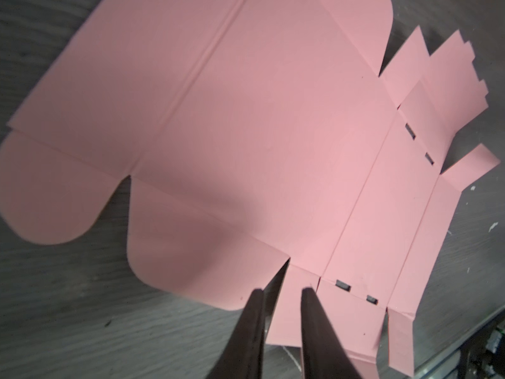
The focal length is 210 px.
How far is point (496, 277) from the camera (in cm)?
36.9
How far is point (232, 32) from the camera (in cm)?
10.8
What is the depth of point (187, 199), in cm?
10.8
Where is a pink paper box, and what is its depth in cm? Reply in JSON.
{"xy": [281, 153], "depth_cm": 12.9}
